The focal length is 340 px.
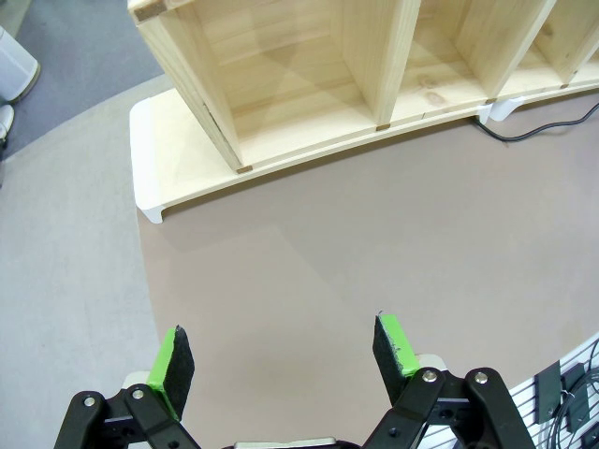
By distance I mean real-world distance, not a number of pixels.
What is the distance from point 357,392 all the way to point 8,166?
1270 millimetres

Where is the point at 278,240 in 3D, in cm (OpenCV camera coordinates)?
(-2.9, 1.6, 46.8)

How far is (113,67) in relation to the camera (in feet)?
3.375

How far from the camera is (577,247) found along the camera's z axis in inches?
16.56

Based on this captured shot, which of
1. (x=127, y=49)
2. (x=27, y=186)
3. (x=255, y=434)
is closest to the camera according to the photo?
(x=255, y=434)

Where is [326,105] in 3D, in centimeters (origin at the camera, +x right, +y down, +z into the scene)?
(3.6, -16.7, 43.5)

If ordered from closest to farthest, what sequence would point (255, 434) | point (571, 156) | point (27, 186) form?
point (255, 434) → point (571, 156) → point (27, 186)

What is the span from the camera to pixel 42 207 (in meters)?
0.804

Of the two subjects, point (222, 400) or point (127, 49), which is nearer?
point (222, 400)

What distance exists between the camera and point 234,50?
1.456 ft

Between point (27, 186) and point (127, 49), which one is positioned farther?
point (127, 49)

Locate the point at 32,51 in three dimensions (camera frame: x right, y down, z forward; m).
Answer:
(-1.370, -0.912, 1.169)

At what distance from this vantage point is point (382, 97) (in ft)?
1.202

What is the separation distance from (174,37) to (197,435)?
1.589ft

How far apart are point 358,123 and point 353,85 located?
0.064 meters

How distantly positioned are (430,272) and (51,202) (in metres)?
0.975

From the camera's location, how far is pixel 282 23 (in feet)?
1.379

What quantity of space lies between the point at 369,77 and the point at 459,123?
0.664 ft

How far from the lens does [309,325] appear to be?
438 millimetres

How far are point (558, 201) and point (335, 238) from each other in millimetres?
381

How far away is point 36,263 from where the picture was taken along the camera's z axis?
2.469 feet

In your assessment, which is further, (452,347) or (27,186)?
(27,186)

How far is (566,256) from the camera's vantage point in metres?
0.420
